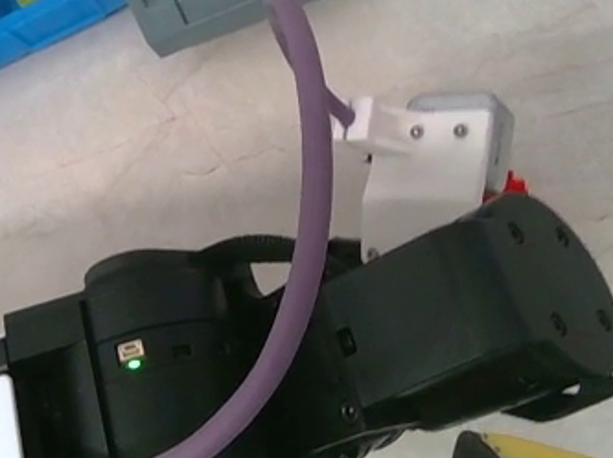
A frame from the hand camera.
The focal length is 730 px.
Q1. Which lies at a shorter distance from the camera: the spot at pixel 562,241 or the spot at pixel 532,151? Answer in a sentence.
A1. The spot at pixel 562,241 is closer.

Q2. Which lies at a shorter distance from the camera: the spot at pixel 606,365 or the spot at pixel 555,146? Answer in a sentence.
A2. The spot at pixel 606,365 is closer.

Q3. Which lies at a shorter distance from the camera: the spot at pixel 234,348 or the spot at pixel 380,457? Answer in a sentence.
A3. The spot at pixel 234,348 is closer.

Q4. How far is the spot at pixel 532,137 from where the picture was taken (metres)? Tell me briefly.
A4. Somewhere near 0.439 m.

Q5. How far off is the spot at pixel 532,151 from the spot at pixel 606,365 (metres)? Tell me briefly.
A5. About 0.250 m, straight-line.

